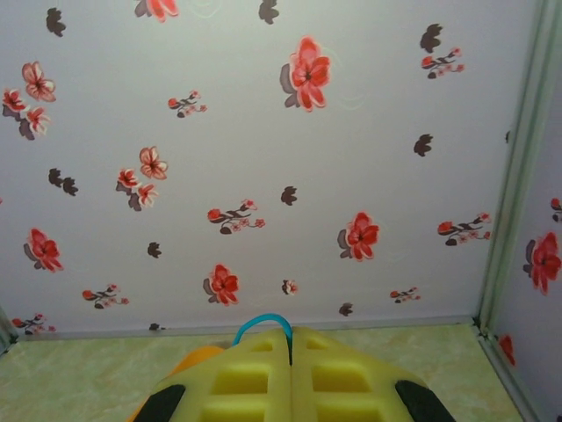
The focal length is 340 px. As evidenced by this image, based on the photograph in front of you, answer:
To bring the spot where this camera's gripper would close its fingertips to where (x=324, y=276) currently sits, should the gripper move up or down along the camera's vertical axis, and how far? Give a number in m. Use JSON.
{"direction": "down", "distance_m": 0.110}

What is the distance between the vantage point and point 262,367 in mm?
71

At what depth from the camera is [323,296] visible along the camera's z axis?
0.798 meters

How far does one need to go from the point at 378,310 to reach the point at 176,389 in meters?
0.809

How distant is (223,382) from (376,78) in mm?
600

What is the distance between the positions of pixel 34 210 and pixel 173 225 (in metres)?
0.308

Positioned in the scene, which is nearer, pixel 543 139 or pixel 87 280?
pixel 543 139

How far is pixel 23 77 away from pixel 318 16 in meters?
0.539

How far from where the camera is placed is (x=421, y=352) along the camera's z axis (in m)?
0.707

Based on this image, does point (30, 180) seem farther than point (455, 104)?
Yes

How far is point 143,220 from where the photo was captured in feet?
2.411

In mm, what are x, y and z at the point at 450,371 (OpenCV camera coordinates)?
(325, 312, 661)

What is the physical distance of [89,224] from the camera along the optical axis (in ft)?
2.450

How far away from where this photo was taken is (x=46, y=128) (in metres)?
0.657

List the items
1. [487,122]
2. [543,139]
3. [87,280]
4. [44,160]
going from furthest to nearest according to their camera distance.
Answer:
[87,280]
[44,160]
[487,122]
[543,139]

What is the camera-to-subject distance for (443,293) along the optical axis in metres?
0.775

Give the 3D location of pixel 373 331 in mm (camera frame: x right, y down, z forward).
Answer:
(204, 271, 770)

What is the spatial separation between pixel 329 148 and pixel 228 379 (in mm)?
599

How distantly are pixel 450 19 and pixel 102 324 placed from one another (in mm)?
1005

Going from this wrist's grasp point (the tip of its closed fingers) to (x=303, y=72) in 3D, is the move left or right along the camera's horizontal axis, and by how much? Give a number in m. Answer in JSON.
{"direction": "right", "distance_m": 0.033}

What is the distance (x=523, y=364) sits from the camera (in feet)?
2.195

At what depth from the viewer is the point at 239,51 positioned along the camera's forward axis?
577mm

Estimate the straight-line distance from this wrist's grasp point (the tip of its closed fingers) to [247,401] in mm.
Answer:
35

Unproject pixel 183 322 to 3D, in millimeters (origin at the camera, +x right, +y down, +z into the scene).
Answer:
(-250, 278, 857)

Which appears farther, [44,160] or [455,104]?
[44,160]

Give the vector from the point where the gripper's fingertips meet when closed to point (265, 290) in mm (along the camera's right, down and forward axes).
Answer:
(-43, 147, 705)

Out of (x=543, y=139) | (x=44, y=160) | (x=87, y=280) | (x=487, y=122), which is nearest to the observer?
(x=543, y=139)
